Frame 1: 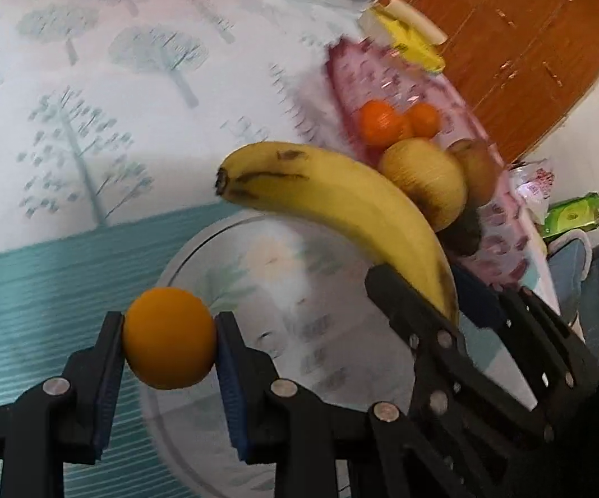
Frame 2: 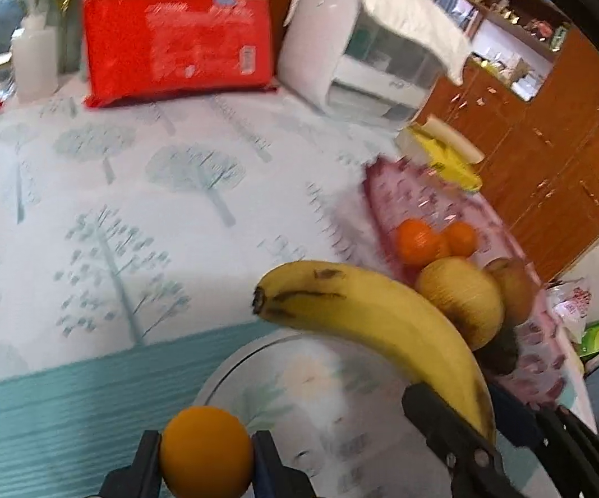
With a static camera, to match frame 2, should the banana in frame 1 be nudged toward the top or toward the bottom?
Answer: toward the bottom
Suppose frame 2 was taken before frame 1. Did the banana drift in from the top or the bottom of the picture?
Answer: the bottom
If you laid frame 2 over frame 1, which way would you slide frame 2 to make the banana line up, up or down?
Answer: up
